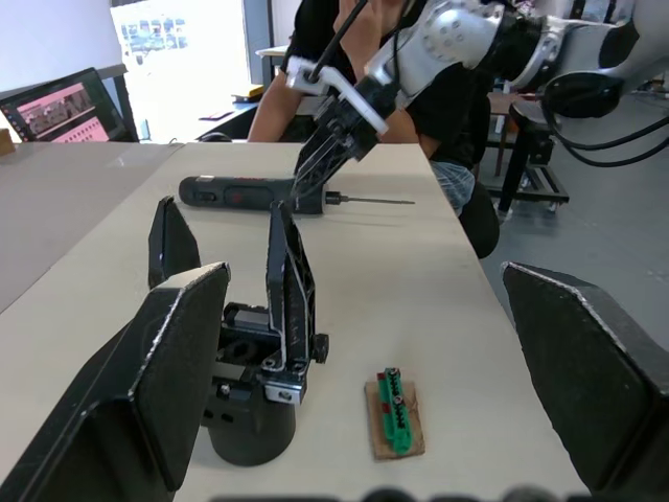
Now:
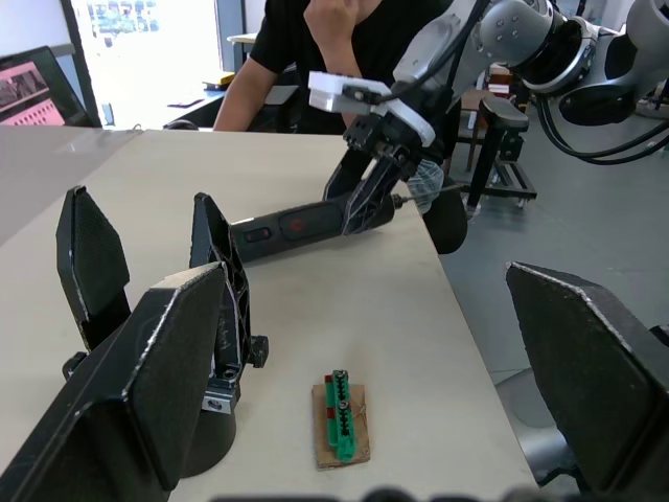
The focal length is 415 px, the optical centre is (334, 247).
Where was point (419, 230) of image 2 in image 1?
[458, 234]
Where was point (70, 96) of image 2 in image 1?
[111, 114]
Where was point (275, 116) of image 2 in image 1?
[305, 126]
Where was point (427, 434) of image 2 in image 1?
[478, 429]
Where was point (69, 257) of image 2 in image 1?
[159, 260]
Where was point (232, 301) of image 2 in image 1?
[303, 300]
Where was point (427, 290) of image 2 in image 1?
[469, 292]
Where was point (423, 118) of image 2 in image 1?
moved
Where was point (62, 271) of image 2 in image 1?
[152, 272]
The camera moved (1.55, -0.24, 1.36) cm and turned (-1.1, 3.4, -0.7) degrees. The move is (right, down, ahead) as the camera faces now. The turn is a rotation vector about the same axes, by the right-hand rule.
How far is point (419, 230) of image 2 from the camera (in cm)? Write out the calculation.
In image 1: (458, 234)
Lens distortion: small
Corrected for the turn = (458, 234) rotated by (1.1, -3.4, 0.7) degrees = (432, 228)
Shift in x = 432 - 419 = 13 px
Pixels from centre = 432 - 334 = 98 px
Depth = (focal length * move right - pixels from centre * move ahead) / shift = (415 * 1.55 - 98 * 1.36) / 13 = (643.25 - 133.28) / 13 = 509.97 / 13 = 39.2 cm
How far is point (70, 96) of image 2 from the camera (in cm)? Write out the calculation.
In image 1: (111, 114)
Lens distortion: small
Corrected for the turn = (111, 114) rotated by (1.1, -3.4, 0.7) degrees = (78, 97)
Shift in x = 78 - 70 = 8 px, too small to triangulate
Depth by eye ≈ 92.3 cm
